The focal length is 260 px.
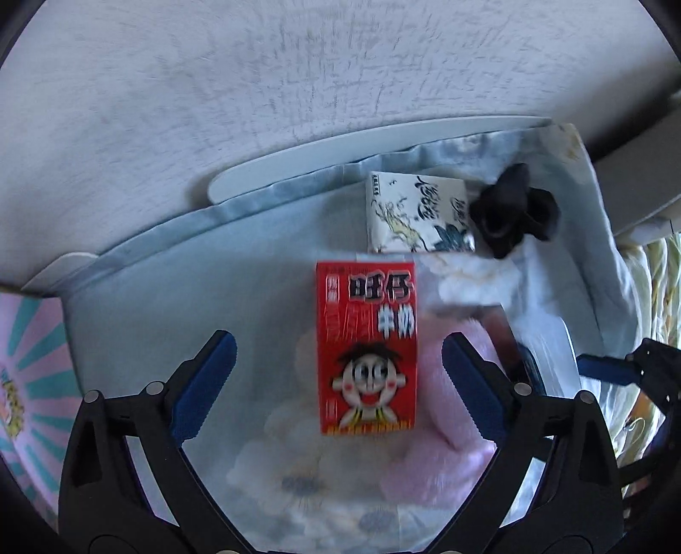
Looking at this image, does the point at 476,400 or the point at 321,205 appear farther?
the point at 321,205

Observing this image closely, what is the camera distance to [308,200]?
0.536 ft

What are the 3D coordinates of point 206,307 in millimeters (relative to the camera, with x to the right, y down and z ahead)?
(-84, 22, 149)

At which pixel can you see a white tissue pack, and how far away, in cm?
(419,213), 14.0 cm

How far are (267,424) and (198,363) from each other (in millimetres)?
89

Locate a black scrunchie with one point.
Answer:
(513,209)

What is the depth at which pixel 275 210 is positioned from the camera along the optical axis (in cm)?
16.0

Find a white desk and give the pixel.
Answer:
(305, 78)

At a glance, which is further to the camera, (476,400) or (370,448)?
(370,448)

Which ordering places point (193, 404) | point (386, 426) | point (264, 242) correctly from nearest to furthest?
point (193, 404) < point (386, 426) < point (264, 242)

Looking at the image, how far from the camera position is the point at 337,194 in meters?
0.166

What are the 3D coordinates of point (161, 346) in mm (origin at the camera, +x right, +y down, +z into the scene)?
(-121, 50, 143)

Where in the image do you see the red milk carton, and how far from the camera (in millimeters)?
(366,347), 118 millimeters

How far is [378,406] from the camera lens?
0.113 metres

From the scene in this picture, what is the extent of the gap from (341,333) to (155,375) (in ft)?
0.455

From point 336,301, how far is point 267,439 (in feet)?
0.355

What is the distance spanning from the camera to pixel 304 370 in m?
0.148

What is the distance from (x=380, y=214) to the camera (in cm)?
13.8

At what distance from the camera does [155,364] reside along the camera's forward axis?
14.1 centimetres

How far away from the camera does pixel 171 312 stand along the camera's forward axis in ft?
0.480

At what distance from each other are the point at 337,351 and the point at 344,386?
0.017 metres
